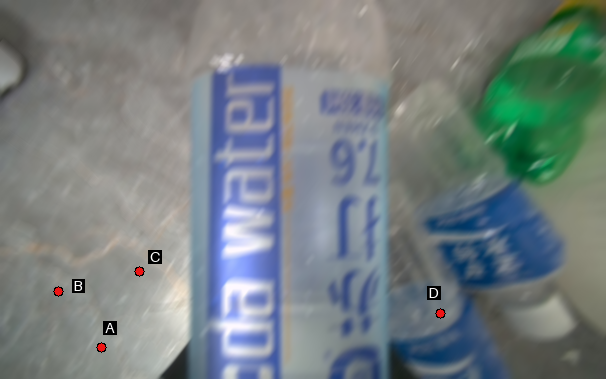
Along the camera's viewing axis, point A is 6 in out.
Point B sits 7 in from the camera.
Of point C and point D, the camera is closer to point D.
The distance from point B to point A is 2 in.
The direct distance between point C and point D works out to 8 in.
